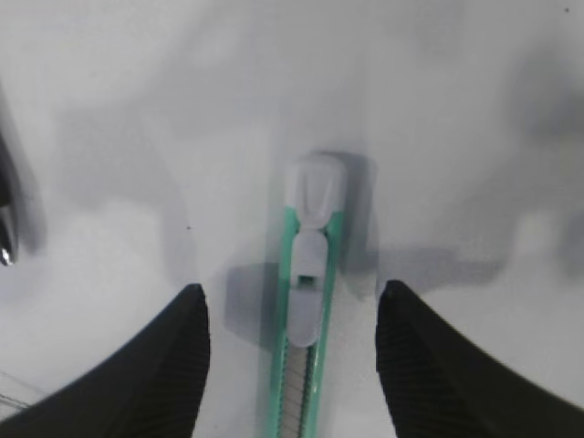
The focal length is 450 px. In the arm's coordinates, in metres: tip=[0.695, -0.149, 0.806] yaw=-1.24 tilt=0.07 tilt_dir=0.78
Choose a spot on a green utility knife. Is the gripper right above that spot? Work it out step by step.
Green utility knife: pixel (317, 178)
Spot straight below the gripper: (289, 295)
Gap right in the image ≈ 0.007 m
Gap up in the image ≈ 0.033 m
Image right, in the arm's axes = (cos(yaw), sin(yaw)) = (cos(-1.24), sin(-1.24)) = (0.325, -0.946)
Image up, in the arm's axes = (-sin(yaw), cos(yaw)) = (0.946, 0.325)
Move = gap right * image right + gap up * image up = 0.007 * (0.325, -0.946) + 0.033 * (0.946, 0.325) = (0.033, 0.004) m
Goal = tip + move = (0.695, -0.149) + (0.033, 0.004) = (0.728, -0.145) m
Length of the move = sqrt(0.033^2 + 0.004^2) = 0.033 m
Lined up (within 0.02 m)? 0.033 >= 0.02, so no
